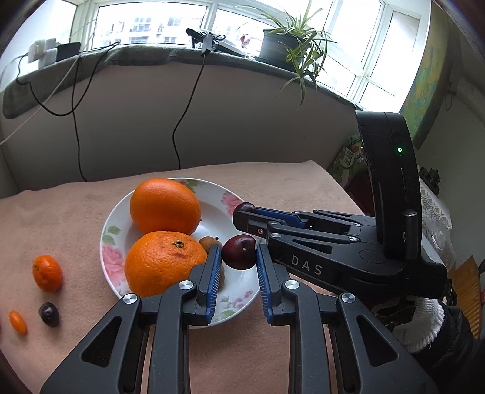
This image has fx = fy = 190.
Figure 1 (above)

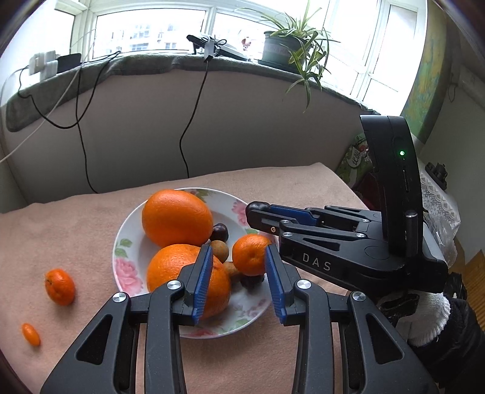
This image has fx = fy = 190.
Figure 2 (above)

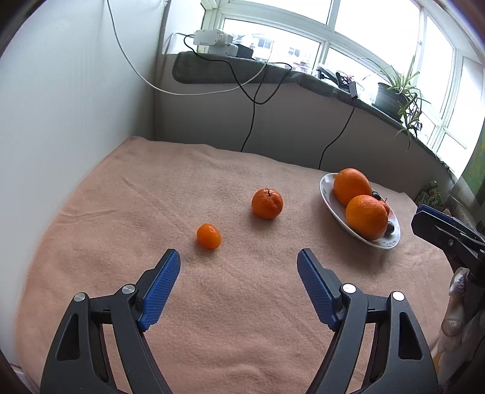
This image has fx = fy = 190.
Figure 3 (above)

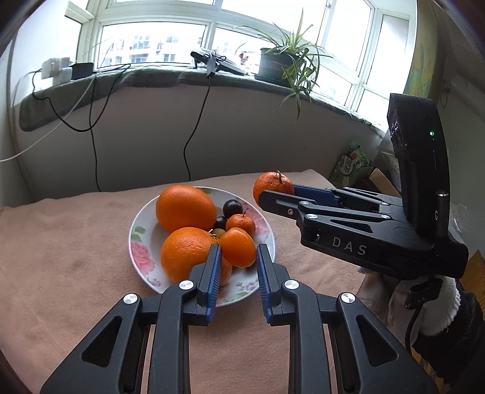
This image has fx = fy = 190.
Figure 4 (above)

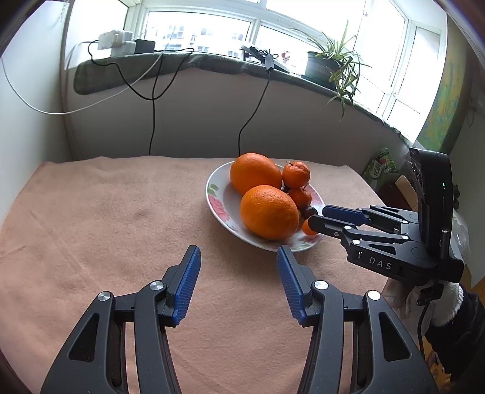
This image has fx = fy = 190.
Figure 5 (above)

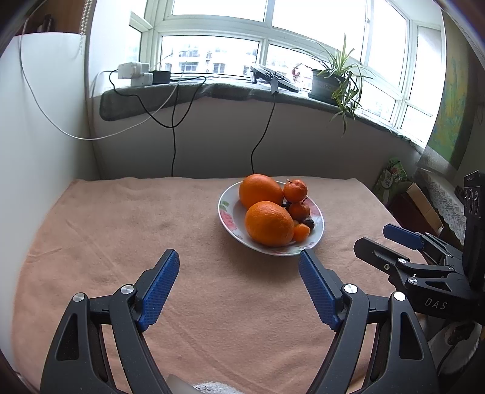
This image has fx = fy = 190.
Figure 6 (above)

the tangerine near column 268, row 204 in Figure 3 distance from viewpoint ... 23 cm
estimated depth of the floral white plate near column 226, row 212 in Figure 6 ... 29 cm
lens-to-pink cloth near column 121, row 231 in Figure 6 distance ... 26 cm
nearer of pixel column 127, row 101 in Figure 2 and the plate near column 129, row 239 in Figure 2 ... The plate near column 129, row 239 in Figure 2
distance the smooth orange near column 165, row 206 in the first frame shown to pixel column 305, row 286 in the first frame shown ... 14 cm
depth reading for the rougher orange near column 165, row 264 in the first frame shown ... 12 cm
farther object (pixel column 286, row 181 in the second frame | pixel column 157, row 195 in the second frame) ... Pixel column 286, row 181 in the second frame
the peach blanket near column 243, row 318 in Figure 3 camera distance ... 14 cm
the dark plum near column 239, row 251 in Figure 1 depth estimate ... 11 cm
